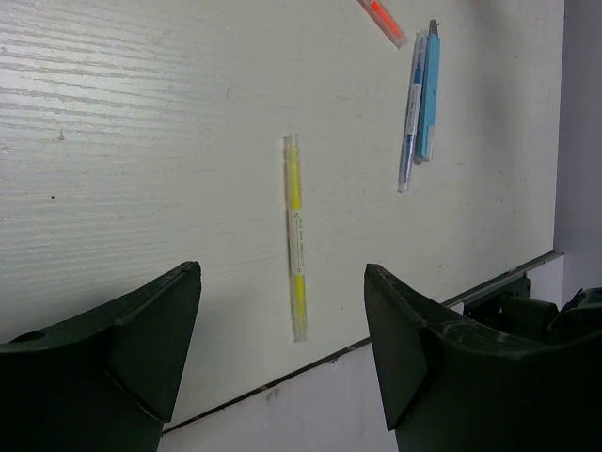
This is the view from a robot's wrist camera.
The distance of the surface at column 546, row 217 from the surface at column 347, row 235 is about 497 millimeters.
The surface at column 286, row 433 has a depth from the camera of 278 millimeters.
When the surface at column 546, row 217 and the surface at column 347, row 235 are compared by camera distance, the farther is the surface at column 546, row 217.
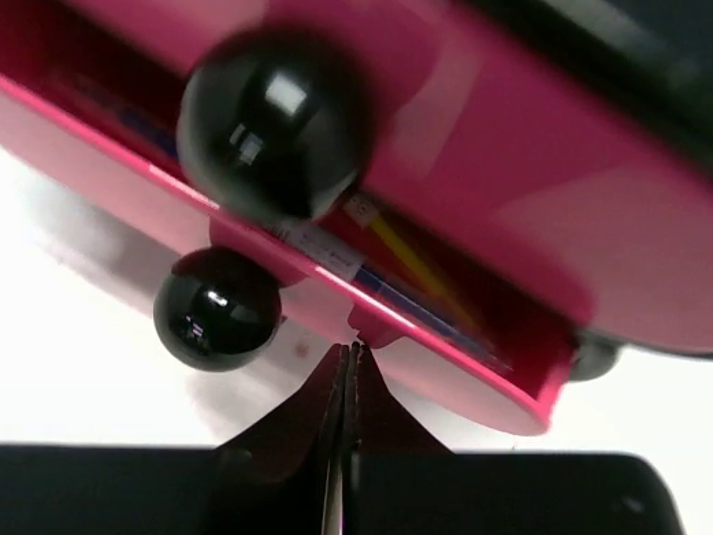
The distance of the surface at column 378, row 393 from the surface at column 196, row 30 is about 75 millimeters.
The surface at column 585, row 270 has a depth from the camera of 98 millimeters.
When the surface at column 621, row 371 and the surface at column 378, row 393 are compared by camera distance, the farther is the surface at column 621, row 371.
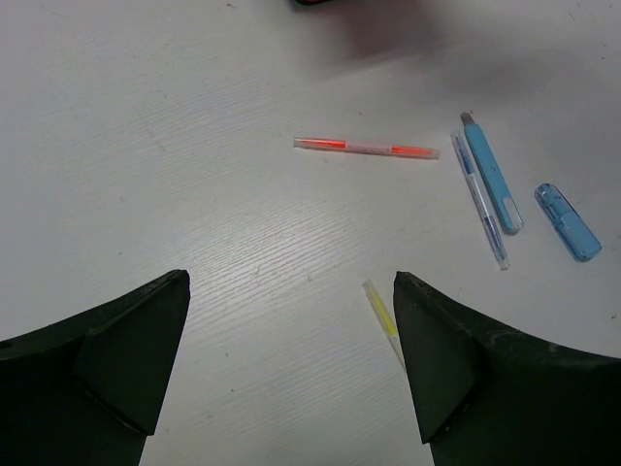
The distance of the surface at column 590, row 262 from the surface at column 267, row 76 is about 387 millimeters.
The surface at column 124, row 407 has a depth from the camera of 98 millimeters.
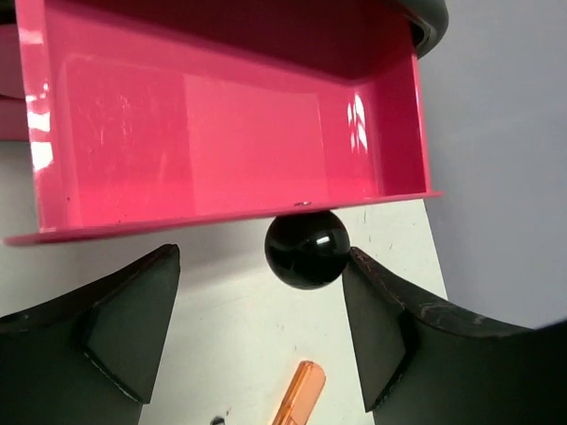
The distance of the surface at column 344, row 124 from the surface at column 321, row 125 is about 18 millimeters.
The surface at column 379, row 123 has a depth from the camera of 199 millimeters.
